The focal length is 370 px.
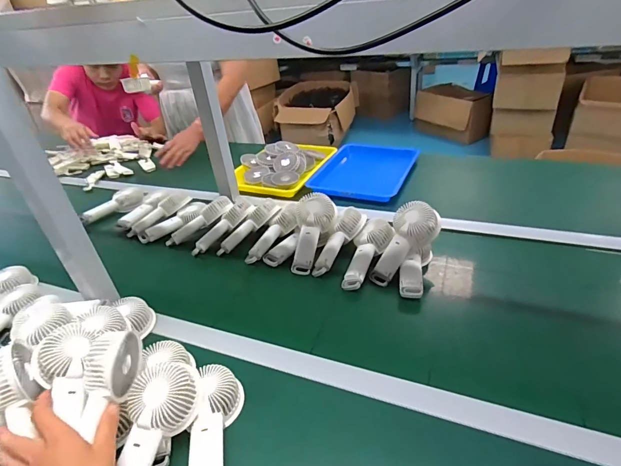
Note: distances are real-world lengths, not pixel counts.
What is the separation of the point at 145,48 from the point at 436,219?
53.5cm

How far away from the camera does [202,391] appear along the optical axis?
48.7 cm

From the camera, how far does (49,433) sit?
392 mm

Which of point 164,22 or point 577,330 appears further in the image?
point 577,330

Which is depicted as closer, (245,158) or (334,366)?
(334,366)

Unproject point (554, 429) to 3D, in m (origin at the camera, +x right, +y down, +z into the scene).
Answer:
(0.297, 0.239, 0.453)

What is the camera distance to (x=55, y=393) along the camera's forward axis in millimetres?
464

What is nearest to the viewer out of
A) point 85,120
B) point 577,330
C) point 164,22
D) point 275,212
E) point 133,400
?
point 164,22

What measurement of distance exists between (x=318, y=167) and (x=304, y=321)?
1.755 ft

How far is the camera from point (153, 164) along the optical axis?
1.28 metres

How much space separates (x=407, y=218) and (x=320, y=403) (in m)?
0.38

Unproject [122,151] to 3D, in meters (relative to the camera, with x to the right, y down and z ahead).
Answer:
(-0.682, -0.296, 1.352)

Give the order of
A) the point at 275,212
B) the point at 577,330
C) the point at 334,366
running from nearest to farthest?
the point at 334,366 < the point at 577,330 < the point at 275,212

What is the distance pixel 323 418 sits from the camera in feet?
1.58

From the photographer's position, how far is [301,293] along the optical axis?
0.73 m

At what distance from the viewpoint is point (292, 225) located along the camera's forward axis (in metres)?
0.83

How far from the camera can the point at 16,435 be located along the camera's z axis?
1.394ft

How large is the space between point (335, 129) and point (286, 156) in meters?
1.68

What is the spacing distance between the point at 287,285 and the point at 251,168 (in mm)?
500

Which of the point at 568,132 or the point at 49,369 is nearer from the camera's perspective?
the point at 49,369

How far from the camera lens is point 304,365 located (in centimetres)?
54.8

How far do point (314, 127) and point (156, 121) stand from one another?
4.252ft

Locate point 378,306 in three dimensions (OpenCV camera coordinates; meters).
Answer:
(0.120, 0.131, 0.660)
